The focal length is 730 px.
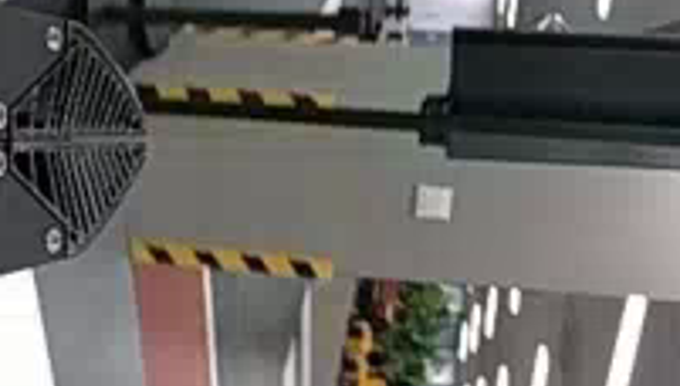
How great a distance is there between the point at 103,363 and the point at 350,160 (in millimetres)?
1215

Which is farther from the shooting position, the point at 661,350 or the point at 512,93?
the point at 661,350

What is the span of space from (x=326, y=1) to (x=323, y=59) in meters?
4.621

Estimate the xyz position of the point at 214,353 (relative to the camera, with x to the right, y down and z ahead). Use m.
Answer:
(-0.722, 0.929, 4.376)

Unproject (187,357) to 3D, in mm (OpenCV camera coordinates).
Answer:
(-784, 845, 3905)

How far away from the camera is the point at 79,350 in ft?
8.654

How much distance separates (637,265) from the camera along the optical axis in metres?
2.679

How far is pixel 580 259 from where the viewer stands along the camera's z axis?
106.16 inches

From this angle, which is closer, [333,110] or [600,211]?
[333,110]

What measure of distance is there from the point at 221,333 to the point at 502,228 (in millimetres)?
2340

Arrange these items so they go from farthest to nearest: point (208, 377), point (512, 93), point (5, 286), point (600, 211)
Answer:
1. point (208, 377)
2. point (600, 211)
3. point (512, 93)
4. point (5, 286)

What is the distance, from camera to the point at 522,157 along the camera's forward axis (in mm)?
1844

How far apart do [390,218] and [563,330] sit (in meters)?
4.893

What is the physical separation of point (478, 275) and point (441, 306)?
9332mm

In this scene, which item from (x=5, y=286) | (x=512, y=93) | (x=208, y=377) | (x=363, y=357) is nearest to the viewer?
(x=5, y=286)

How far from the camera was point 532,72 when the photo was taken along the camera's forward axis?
1705 mm

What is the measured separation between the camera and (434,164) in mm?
2600

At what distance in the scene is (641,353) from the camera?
4.841m

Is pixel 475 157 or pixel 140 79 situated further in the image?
pixel 140 79

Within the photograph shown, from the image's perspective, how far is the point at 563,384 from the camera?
22.702 feet

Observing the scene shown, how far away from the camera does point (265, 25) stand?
7.986ft

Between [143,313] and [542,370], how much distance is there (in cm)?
540.1

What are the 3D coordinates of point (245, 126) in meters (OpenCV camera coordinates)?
(-0.335, -0.239, 2.630)
